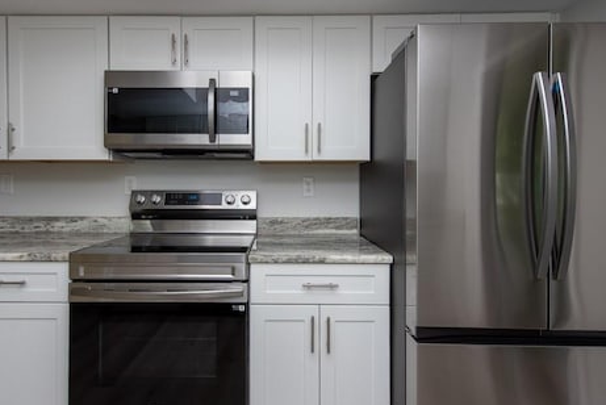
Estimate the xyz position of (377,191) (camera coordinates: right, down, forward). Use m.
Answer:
(0.36, -0.06, 2.27)

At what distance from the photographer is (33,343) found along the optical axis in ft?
6.46

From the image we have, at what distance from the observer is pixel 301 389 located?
2.03 meters

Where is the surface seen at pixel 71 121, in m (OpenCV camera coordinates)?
(-1.21, -0.42, 2.31)

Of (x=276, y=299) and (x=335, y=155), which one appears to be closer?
(x=276, y=299)

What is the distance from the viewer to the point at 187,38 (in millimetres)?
2315

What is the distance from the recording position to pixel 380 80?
2.22m

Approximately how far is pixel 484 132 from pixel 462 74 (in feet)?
0.69

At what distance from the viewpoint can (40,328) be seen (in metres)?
1.97

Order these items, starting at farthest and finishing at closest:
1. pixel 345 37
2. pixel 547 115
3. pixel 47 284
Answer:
pixel 345 37 → pixel 47 284 → pixel 547 115

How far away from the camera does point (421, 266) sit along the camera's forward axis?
5.35 feet

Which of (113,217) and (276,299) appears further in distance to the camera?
(113,217)

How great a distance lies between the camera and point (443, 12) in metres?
2.38

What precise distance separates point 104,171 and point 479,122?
2.07m

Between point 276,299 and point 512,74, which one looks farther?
point 276,299

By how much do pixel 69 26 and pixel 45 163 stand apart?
817 millimetres

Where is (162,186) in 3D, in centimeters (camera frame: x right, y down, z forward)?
(-83, -10, 265)

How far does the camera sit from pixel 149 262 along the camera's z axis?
1907mm

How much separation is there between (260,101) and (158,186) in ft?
2.69

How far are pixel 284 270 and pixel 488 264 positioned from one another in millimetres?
815

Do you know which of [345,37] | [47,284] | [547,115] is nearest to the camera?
[547,115]

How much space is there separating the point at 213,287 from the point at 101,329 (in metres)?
0.51

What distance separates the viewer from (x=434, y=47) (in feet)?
5.19
